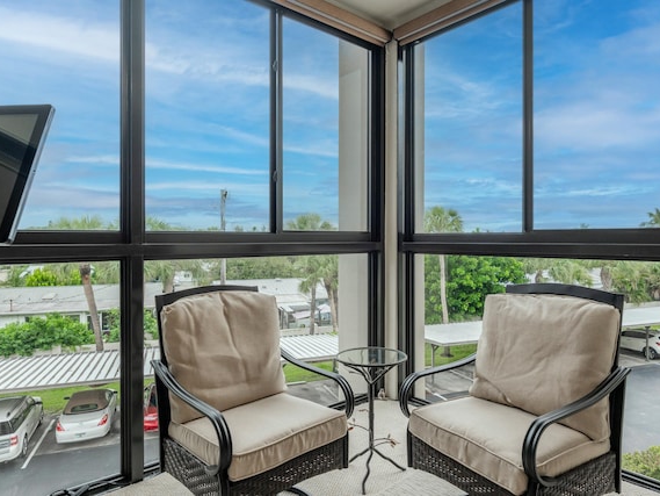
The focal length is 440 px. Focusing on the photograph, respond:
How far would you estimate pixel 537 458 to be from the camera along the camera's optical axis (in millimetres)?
1592

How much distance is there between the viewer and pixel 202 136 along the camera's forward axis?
2.58m

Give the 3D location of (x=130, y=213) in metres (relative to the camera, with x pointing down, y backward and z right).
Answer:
(-0.18, -2.27, -1.02)

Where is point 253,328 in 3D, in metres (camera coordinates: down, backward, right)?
(0.42, -2.32, -0.40)

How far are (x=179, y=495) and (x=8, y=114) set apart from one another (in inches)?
72.4

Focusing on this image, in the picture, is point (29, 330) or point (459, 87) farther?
point (459, 87)

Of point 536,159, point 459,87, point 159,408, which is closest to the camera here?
point 159,408

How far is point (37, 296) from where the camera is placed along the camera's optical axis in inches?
82.8

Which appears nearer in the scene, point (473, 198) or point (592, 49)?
point (592, 49)

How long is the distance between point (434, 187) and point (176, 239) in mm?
1841

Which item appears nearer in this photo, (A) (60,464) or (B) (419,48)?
(A) (60,464)

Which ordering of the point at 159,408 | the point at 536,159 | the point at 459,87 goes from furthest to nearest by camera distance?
the point at 459,87, the point at 536,159, the point at 159,408

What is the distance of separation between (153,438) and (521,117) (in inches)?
111

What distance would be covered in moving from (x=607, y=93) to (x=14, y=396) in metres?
3.27

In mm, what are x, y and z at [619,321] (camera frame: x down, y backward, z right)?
(314, -1864, 1248)

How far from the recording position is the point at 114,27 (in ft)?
7.43

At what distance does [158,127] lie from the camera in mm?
2422

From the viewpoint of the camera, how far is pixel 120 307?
2.27m

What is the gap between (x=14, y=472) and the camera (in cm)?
204

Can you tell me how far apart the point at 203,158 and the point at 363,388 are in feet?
6.86

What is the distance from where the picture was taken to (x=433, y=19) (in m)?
2.99

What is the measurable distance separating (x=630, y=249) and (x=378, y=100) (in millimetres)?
2048

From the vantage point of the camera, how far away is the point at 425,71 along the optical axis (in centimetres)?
327
